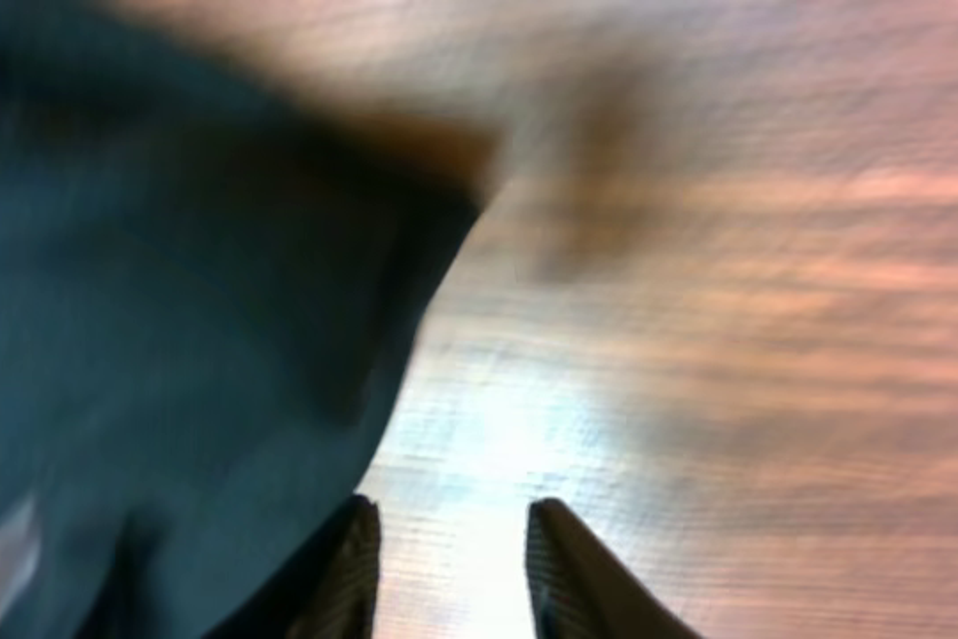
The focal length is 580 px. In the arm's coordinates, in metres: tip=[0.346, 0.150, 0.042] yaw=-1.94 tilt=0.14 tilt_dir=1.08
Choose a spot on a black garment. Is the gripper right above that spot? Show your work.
Black garment: pixel (169, 263)
Going straight down, the gripper lands at: (480, 379)
Gap right in the image ≈ -0.078 m
Gap up in the image ≈ 0.026 m
Image right, in the arm's axes = (cos(yaw), sin(yaw)) = (cos(-1.94), sin(-1.94)) = (-0.361, -0.933)
Image up, in the arm's axes = (-sin(yaw), cos(yaw)) = (0.933, -0.361)
Move = gap right × image right + gap up × image up = -0.078 × (-0.361, -0.933) + 0.026 × (0.933, -0.361) = (0.052, 0.063) m
Target = tip + move = (0.346, 0.150) + (0.052, 0.063) = (0.398, 0.213) m
Length of the move = √(0.052² + 0.063²) = 0.082 m
Lined up (within 0.02 m)? 0.082 ≥ 0.02, so no
